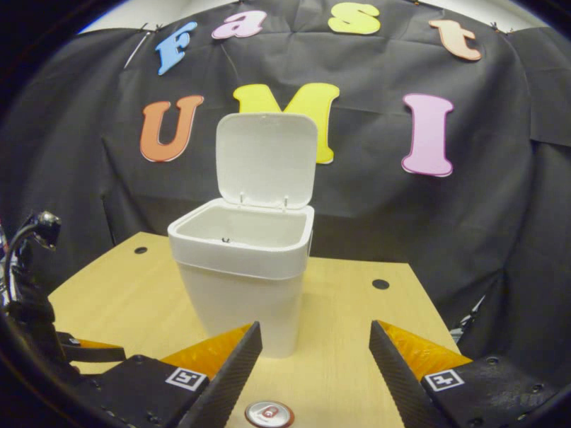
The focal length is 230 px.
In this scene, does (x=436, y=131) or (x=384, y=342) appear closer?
(x=384, y=342)

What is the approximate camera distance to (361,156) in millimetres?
628

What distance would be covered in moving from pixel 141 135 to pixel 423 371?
1090mm

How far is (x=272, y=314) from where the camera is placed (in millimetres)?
306

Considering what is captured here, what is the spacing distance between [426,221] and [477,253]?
0.865ft

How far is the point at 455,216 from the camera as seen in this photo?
58.7 cm

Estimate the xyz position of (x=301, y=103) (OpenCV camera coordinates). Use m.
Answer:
(0.035, -0.393, 0.632)

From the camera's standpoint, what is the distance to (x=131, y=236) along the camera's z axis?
0.904 meters

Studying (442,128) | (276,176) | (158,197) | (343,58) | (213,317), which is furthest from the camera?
(158,197)

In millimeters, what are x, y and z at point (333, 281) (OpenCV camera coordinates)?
(138, 224, 630)

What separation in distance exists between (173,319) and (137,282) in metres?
0.215

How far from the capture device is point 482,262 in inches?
22.46

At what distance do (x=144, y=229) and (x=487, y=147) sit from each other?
4.500 feet

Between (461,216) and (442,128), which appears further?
(461,216)

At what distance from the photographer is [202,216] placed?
38.8 centimetres

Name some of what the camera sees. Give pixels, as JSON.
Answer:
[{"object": "pop can", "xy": [269, 414]}]

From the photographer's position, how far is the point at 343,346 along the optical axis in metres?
0.388

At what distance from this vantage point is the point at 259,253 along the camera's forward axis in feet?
0.869
